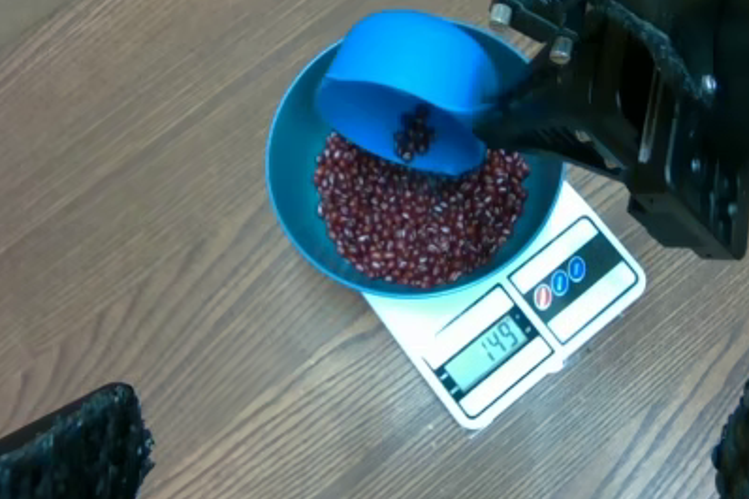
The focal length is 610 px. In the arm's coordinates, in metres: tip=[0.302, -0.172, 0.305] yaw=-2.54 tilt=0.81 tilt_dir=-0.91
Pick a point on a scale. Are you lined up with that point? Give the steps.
Scale: pixel (490, 336)
Going straight down, the gripper lands at: (468, 425)
Offset right in the picture ~ 0.014 m
Offset up in the picture ~ 0.054 m
Picture right, in the arm's axes = (cos(yaw), sin(yaw)) = (cos(-2.54), sin(-2.54)) = (-0.824, -0.566)
Picture up, in the arm's axes = (-sin(yaw), cos(yaw)) = (0.566, -0.824)
Move = offset right * picture right + offset up * picture up = 0.014 * (-0.824, -0.566) + 0.054 * (0.566, -0.824) = (0.019, -0.052) m
New position = tip + move = (0.302, -0.172) + (0.019, -0.052) = (0.321, -0.224) m
Distance to move = sqrt(0.019**2 + (-0.052)**2) = 0.055 m
Lined up (within 0.02 m)? 0.055 >= 0.02, so no
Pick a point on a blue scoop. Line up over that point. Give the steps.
Blue scoop: pixel (411, 61)
Going straight down, the gripper lands at: (468, 425)
Offset right in the picture ~ -0.022 m
Offset up in the picture ~ 0.145 m
Picture right, in the arm's axes = (cos(yaw), sin(yaw)) = (cos(-2.54), sin(-2.54)) = (-0.824, -0.566)
Picture up, in the arm's axes = (-sin(yaw), cos(yaw)) = (0.566, -0.824)
Move = offset right * picture right + offset up * picture up = -0.022 * (-0.824, -0.566) + 0.145 * (0.566, -0.824) = (0.100, -0.107) m
New position = tip + move = (0.302, -0.172) + (0.100, -0.107) = (0.402, -0.279) m
Distance to move = sqrt(0.100**2 + (-0.107)**2) = 0.146 m
Lined up to begin with (within 0.02 m)? 0.146 >= 0.02, so no
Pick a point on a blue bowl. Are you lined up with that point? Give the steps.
Blue bowl: pixel (302, 132)
Going straight down, the gripper lands at: (468, 425)
Offset right in the picture ~ -0.100 m
Offset up in the picture ~ 0.166 m
Picture right, in the arm's axes = (cos(yaw), sin(yaw)) = (cos(-2.54), sin(-2.54)) = (-0.824, -0.566)
Picture up, in the arm's axes = (-sin(yaw), cos(yaw)) = (0.566, -0.824)
Move = offset right * picture right + offset up * picture up = -0.100 * (-0.824, -0.566) + 0.166 * (0.566, -0.824) = (0.176, -0.080) m
New position = tip + move = (0.302, -0.172) + (0.176, -0.080) = (0.478, -0.252) m
Distance to move = sqrt(0.176**2 + (-0.080)**2) = 0.193 m
Lined up (within 0.02 m)? 0.193 >= 0.02, so no
